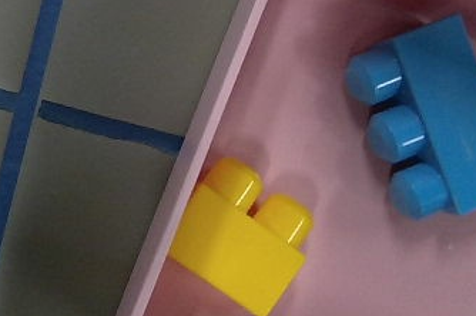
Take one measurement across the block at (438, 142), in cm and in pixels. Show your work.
Actual size ≈ 9.7 cm
Edges: (398, 37), (466, 213)
Apparent size = √((466 − 398)² + (213 − 37)²) = 189 px
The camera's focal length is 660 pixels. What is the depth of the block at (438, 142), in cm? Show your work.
Depth = focal length × actual size / apparent size = 660 × 9.7 / 189 = 33.9 cm
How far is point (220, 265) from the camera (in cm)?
33.8
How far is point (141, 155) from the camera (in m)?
0.360
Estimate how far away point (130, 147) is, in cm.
35.9
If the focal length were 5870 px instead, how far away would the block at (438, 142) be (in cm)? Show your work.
Depth = focal length × actual size / apparent size = 5870 × 9.7 / 189 = 301.3 cm
